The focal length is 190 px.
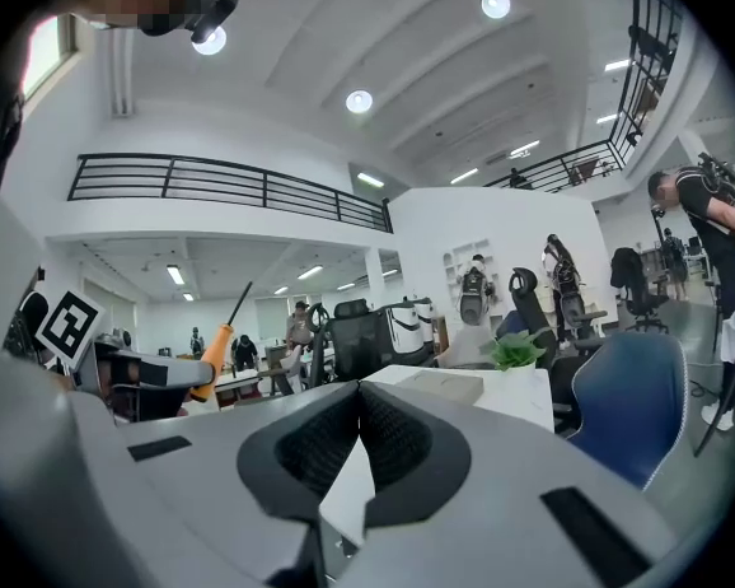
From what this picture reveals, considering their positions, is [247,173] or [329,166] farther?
[329,166]

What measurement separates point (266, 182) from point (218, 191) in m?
0.79

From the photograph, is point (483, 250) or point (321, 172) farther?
point (321, 172)

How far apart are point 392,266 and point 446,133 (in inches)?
182.73

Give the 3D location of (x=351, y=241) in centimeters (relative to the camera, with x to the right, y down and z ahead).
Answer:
(-30.2, -100.7, 355.7)

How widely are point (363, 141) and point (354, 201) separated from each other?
2123mm

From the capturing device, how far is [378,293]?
151.11 inches

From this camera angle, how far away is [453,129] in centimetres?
438.6

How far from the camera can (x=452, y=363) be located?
133.3 cm

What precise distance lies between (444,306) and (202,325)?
7.24 metres

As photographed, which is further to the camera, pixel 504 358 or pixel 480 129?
pixel 480 129

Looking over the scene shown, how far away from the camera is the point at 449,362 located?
1.34 metres

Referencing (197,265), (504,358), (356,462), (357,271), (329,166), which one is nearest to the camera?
(356,462)

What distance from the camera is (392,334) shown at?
3.11 m

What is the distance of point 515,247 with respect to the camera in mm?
2653

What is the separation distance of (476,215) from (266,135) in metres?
4.34

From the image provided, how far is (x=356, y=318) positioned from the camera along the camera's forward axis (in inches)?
72.05

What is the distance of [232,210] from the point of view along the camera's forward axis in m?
2.17

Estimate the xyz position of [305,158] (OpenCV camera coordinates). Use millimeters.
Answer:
(-1296, -2861, 3422)

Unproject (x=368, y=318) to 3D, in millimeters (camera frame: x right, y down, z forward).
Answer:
(6, 238, 1818)

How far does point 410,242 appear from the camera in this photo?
415.5 centimetres

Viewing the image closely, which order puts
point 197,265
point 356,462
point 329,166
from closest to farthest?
point 356,462 < point 197,265 < point 329,166

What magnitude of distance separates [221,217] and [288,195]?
4.201ft
